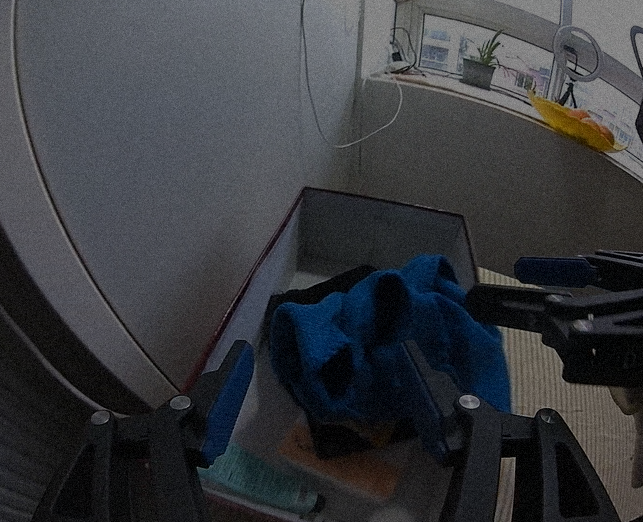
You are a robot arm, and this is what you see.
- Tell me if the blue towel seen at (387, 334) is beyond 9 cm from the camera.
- Yes.
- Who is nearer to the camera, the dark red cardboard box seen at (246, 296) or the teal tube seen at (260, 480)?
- The teal tube.
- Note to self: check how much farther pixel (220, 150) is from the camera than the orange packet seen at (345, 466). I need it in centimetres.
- Roughly 11.2 cm.
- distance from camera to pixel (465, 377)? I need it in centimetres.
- Roughly 14.8 cm.
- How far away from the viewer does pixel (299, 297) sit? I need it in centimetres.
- Roughly 28.9 cm.
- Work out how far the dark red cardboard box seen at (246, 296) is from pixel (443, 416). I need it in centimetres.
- Roughly 17.5 cm.
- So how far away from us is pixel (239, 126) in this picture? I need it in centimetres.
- Roughly 28.4 cm.
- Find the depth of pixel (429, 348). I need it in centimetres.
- Roughly 14.0 cm.
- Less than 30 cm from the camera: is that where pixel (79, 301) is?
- Yes.
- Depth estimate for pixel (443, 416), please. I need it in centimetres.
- Roughly 6.7 cm.
